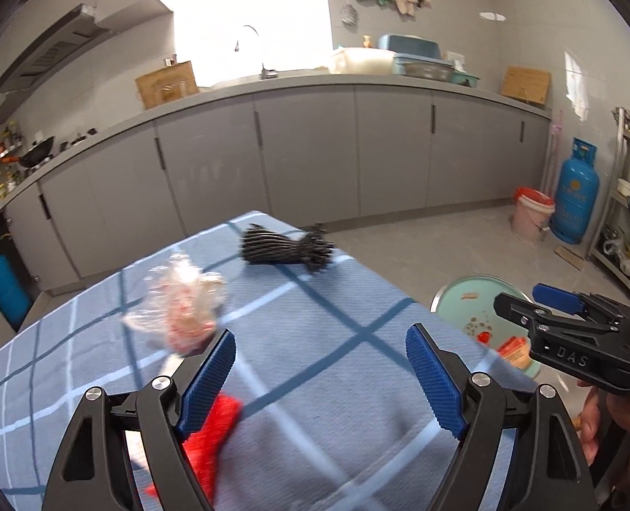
1. Depth to the surface at (470, 273), please.
Options: 167.8 cm | 98.5 cm | 57.8 cm
98.5 cm
2. Which one is less deep in the scene, the blue-checked tabletop near (321, 343) or the surface at (194, 76)?
Options: the surface at (194, 76) | the blue-checked tabletop near (321, 343)
the blue-checked tabletop near (321, 343)
3. So which is further, the surface at (399, 280) or the surface at (382, 402)?
Options: the surface at (399, 280) | the surface at (382, 402)
the surface at (399, 280)
4. Tell me how far into the scene the surface at (427, 215) sits, measured from the camera.
Options: 136.9 cm | 298.1 cm
136.9 cm
5. What's the camera's distance to the surface at (259, 261)?
Options: 18.5 cm | 33.3 cm
33.3 cm
